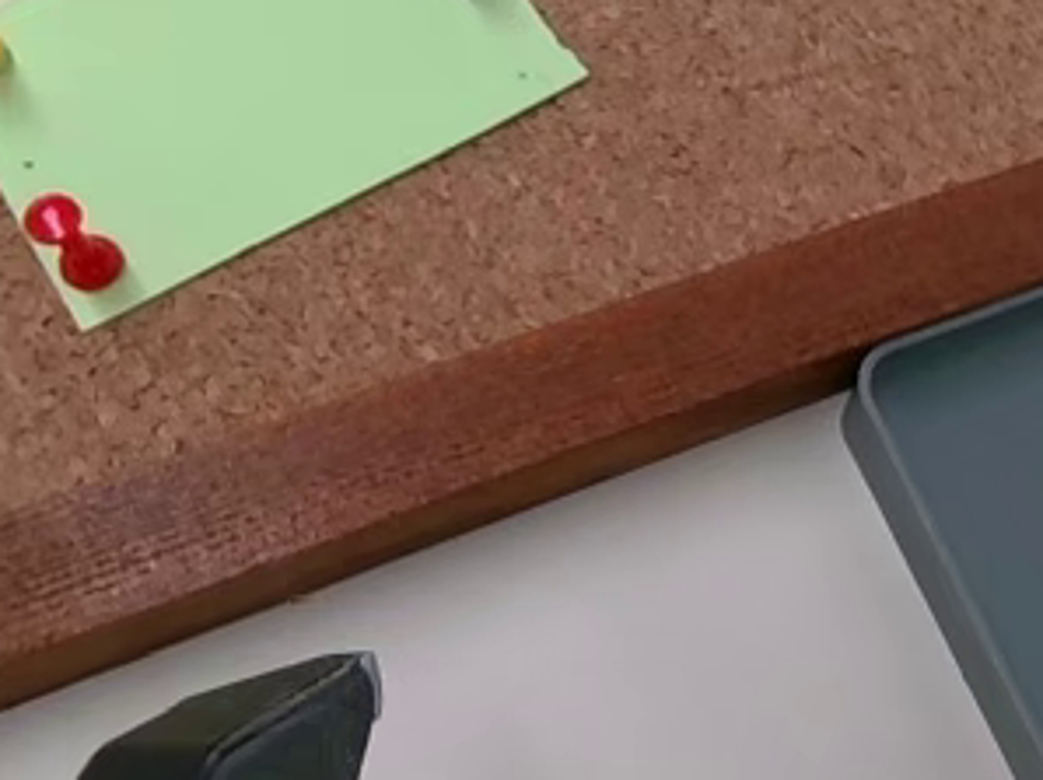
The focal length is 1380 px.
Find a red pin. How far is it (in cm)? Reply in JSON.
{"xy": [50, 218], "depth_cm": 16.6}
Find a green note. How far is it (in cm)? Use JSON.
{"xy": [260, 61], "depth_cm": 18.9}
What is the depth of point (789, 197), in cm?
19.4
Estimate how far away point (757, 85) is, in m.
0.20
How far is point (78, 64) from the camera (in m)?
0.18
